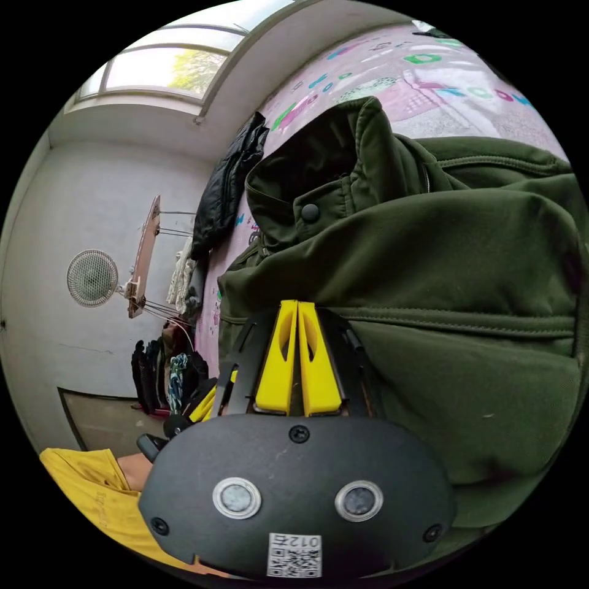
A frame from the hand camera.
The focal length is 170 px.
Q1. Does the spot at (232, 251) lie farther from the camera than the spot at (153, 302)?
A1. no

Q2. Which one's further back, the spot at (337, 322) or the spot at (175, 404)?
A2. the spot at (175, 404)

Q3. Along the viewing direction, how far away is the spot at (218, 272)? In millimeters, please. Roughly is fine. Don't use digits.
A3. four hundred eighty-four millimetres

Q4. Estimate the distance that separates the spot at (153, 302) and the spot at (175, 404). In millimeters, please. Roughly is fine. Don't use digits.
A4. nine hundred fifty-two millimetres

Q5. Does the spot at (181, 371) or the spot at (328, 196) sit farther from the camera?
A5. the spot at (181, 371)

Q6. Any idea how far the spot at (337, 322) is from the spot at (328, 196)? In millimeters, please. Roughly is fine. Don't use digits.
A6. one hundred seven millimetres

